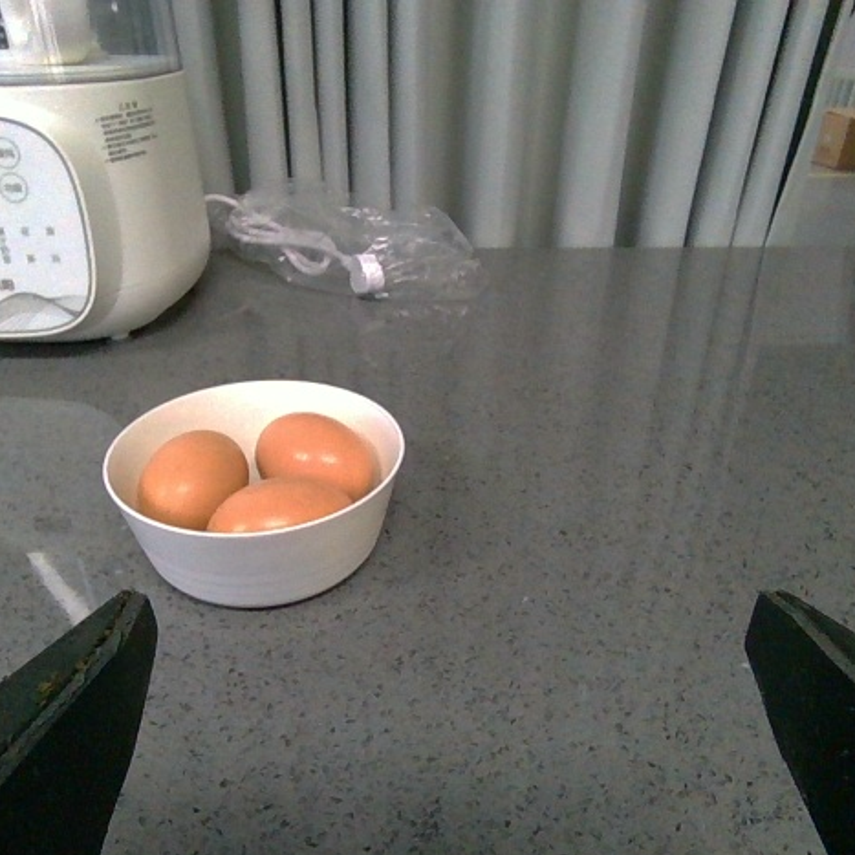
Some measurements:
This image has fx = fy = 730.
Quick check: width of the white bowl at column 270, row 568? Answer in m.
Close to 0.104 m.

